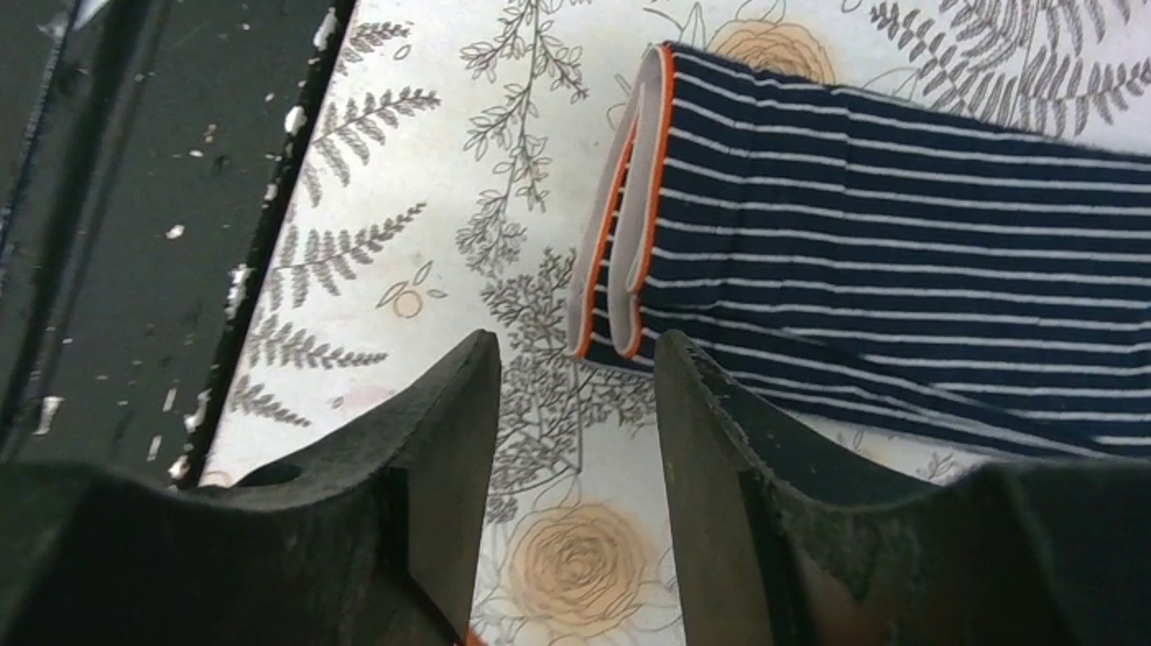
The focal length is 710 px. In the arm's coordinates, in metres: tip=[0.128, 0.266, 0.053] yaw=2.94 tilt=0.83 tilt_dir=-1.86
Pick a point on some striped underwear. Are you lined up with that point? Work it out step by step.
Striped underwear: pixel (975, 285)
Spot straight below the gripper: (562, 317)
Offset right in the picture ≈ 0.117 m
Offset up in the picture ≈ 0.008 m
Picture right, in the arm's axes = (cos(yaw), sin(yaw)) = (cos(2.94), sin(2.94)) = (-0.980, 0.200)
Picture up, in the arm's axes = (-sin(yaw), cos(yaw)) = (-0.200, -0.980)
Move = offset right × picture right + offset up × picture up = 0.117 × (-0.980, 0.200) + 0.008 × (-0.200, -0.980) = (-0.116, 0.016) m
Target = tip + move = (0.128, 0.266) + (-0.116, 0.016) = (0.012, 0.282) m
Distance to move = √((-0.116)² + 0.016²) = 0.117 m
Lined up (within 0.02 m)? 0.117 ≥ 0.02, so no
